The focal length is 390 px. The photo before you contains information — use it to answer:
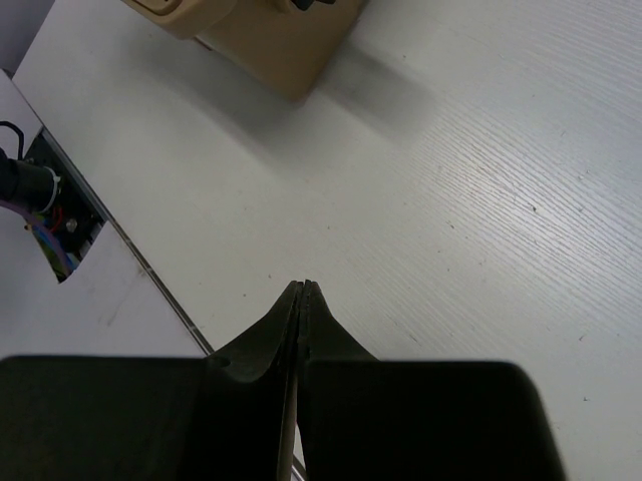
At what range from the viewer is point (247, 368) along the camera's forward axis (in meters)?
0.072

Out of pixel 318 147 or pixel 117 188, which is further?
pixel 117 188

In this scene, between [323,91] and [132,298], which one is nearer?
[323,91]

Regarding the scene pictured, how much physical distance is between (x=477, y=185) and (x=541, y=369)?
14.6 centimetres

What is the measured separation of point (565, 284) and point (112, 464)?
1.047 ft

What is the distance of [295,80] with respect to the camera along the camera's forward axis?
0.366 meters

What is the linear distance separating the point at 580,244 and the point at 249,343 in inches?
11.13

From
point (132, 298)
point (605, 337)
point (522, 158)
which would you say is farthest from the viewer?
point (132, 298)

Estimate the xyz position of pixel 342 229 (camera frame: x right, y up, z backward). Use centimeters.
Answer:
(2.0, 1.5, -36.3)

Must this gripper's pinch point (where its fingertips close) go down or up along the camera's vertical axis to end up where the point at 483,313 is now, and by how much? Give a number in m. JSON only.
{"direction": "down", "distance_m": 0.035}

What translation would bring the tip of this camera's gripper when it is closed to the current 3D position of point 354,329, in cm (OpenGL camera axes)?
(3.6, -5.6, -19.8)

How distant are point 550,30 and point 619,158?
0.117 m

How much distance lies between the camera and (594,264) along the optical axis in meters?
0.277

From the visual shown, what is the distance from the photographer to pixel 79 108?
1.847ft

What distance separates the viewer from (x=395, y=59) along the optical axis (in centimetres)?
36.1

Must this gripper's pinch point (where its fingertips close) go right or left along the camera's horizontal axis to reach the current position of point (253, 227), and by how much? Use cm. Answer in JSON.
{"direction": "left", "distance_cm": 6.4}

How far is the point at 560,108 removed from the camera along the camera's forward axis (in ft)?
0.978

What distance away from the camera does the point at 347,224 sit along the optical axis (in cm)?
36.2

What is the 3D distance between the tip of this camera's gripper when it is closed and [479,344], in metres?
0.209

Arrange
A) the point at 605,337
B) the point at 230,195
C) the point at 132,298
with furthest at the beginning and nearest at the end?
the point at 132,298
the point at 230,195
the point at 605,337

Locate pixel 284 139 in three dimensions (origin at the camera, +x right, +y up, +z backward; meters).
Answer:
(-0.038, 0.109, -0.403)

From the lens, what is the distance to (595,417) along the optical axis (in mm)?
266

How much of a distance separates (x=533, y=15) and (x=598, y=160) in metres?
0.132

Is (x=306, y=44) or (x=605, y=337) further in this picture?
(x=306, y=44)

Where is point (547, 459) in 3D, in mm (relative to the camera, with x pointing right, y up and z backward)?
(17, -16, -30)

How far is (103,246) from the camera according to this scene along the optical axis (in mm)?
501

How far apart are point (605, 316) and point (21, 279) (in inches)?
28.03
